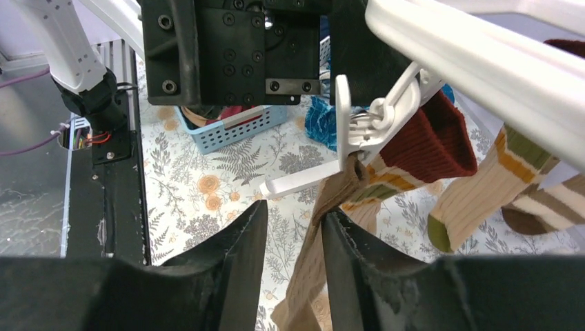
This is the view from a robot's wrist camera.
Tell me which of the point at (523, 303) and the point at (139, 227) is more distant from the lens.

The point at (139, 227).

the depth at the point at (220, 125)?

54.0 cm.

Camera distance of the point at (283, 136)?

62.7 cm.

Estimate how far from the lens the point at (546, 114) is.

6.1 cm.

